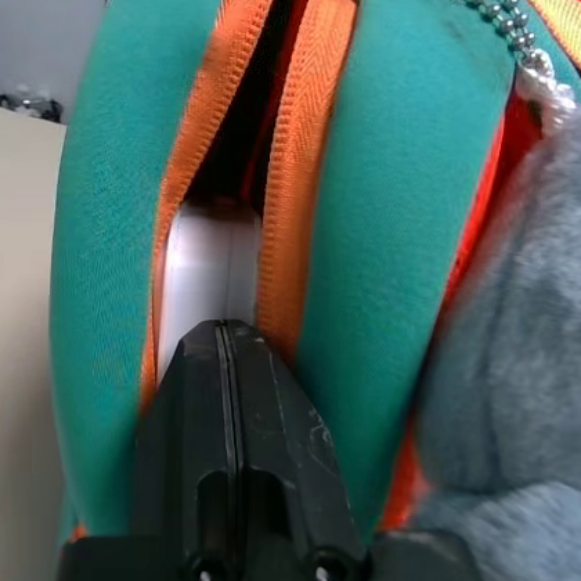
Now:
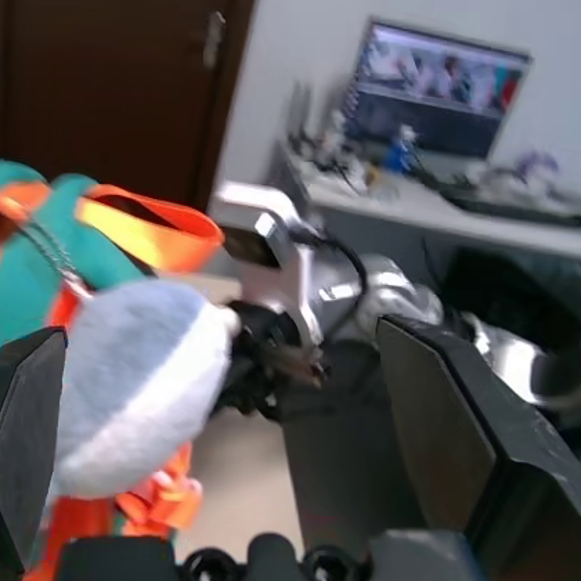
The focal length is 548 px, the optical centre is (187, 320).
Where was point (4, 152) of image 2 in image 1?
hidden
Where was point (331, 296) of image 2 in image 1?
out of view
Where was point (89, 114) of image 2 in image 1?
hidden
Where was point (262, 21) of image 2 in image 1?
out of view
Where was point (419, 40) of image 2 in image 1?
out of view
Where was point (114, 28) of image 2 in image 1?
out of view
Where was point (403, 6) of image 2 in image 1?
out of view
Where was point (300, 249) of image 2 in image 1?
out of view
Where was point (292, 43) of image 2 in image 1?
out of view
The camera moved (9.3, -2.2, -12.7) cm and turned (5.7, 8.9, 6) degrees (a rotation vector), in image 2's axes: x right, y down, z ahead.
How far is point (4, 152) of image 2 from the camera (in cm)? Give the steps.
In image 1: hidden, so can't triangulate
Estimated depth ≈ 256.2 cm
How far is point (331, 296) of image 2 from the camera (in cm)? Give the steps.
In image 1: out of view, so can't triangulate
Estimated depth ≈ 37.9 cm
